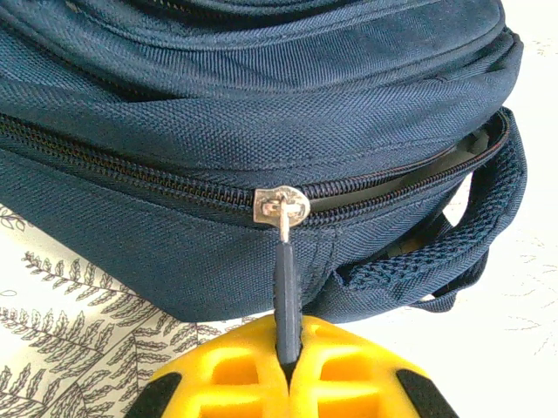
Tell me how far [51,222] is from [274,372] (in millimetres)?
104

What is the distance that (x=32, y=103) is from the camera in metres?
0.098

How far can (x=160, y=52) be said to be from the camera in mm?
103

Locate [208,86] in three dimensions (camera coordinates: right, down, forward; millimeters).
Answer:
(-22, -37, 101)

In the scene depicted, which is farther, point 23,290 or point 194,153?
point 23,290

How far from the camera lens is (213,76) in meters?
0.102

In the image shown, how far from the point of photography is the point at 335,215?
0.111 m

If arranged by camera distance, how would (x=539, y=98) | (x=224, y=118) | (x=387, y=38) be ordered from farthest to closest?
(x=539, y=98)
(x=387, y=38)
(x=224, y=118)

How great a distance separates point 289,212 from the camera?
9.9cm

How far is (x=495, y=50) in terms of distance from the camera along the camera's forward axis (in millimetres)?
137

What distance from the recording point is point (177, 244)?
0.382 ft

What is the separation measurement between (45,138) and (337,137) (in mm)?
91

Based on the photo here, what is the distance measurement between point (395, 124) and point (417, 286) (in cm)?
5.7

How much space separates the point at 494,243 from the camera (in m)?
0.199

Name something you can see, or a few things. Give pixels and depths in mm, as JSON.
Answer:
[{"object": "slider", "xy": [280, 208], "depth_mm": 98}]

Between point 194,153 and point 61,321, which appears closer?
point 194,153

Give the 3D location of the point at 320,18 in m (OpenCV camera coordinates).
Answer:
(0.013, -0.064, 0.112)

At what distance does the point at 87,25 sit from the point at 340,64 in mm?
77
